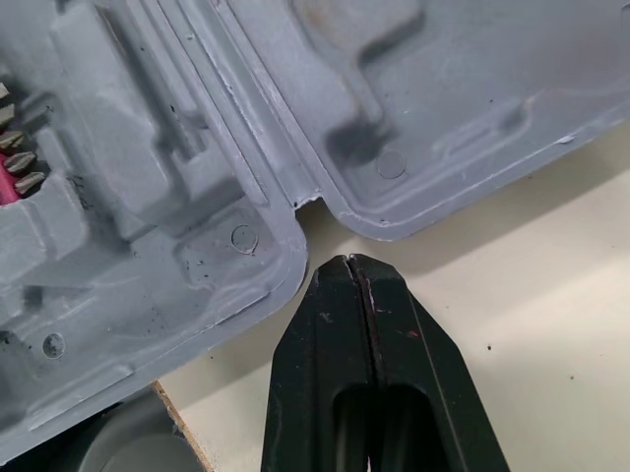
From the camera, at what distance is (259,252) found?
0.103 m

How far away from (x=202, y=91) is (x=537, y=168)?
0.084 meters

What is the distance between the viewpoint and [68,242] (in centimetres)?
11.0

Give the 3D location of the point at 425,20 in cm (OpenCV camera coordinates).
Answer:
(2.9, -5.8, 10.1)

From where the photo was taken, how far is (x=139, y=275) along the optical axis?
4.32 inches

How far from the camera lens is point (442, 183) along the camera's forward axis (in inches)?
3.83

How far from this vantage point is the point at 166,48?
3.99 inches

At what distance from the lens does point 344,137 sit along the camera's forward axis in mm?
99

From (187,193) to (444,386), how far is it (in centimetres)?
7.8

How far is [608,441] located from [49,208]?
0.164m

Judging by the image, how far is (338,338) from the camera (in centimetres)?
6.4

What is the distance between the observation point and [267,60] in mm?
101

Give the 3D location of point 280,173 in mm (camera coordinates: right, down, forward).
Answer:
(-9, -16, 94)

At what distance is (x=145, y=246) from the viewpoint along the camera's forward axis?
0.111m

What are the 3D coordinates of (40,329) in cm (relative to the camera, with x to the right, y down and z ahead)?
(-7.9, 2.6, 10.9)

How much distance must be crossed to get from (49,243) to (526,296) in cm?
13.1

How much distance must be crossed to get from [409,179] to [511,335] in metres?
0.049

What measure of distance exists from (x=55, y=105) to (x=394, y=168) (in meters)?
0.105
